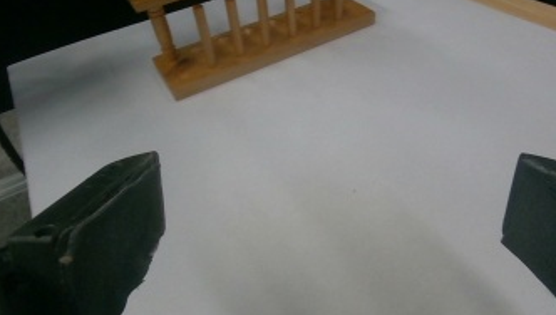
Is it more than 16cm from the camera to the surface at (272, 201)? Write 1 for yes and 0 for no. 1
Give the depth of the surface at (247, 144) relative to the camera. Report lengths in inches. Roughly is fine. 12in
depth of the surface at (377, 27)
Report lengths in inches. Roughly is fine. 16in
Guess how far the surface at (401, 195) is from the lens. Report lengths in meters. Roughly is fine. 0.24m
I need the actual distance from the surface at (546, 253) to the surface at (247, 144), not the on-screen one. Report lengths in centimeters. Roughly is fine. 23cm
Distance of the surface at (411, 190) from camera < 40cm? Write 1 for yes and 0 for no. 1
